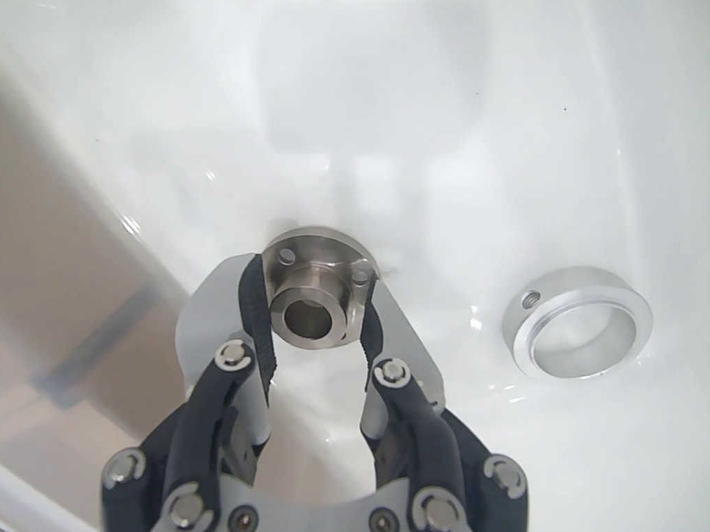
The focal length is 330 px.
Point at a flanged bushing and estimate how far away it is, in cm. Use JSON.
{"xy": [324, 249], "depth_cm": 13.0}
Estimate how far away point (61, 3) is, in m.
0.10
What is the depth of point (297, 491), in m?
0.17
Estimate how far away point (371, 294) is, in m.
0.12
